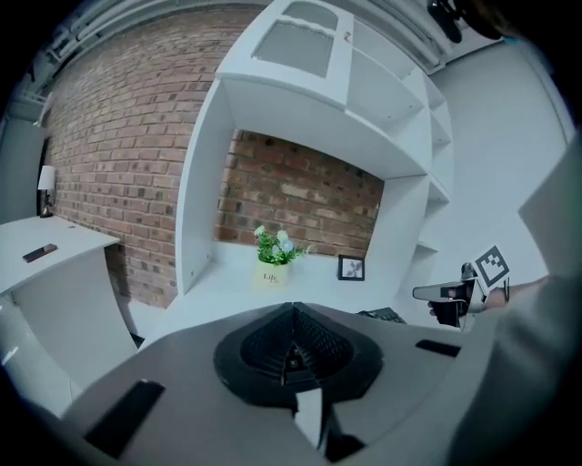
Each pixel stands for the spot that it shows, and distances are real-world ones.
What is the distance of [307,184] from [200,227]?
443mm

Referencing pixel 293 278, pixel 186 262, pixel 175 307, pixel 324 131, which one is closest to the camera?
pixel 175 307

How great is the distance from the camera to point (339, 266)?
579 mm

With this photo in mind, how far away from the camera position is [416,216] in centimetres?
39.9

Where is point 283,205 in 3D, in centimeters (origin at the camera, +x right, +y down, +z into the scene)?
(-3.8, -12.0, 56.8)

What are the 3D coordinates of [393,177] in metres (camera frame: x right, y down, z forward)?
(0.460, -0.255, 0.517)

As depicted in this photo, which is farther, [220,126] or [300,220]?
[300,220]

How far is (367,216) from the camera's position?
2.220ft

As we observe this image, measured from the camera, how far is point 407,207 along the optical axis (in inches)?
17.32

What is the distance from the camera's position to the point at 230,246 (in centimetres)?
48.1

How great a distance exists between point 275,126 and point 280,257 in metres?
0.414

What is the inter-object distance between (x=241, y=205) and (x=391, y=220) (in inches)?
24.96

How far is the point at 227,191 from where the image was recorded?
0.506 meters

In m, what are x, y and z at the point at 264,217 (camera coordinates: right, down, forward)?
(-0.117, -0.066, 0.562)

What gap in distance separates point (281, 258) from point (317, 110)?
1.327 ft

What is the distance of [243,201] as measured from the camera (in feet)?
1.735

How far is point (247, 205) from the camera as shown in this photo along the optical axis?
1.757 feet

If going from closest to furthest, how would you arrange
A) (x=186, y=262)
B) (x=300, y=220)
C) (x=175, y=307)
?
1. (x=175, y=307)
2. (x=186, y=262)
3. (x=300, y=220)

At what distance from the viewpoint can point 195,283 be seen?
31.8 cm

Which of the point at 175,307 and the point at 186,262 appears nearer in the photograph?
the point at 175,307

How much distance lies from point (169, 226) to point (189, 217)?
1.227 ft

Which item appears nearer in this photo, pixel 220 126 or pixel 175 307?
pixel 175 307

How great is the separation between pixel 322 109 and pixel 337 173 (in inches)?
14.02
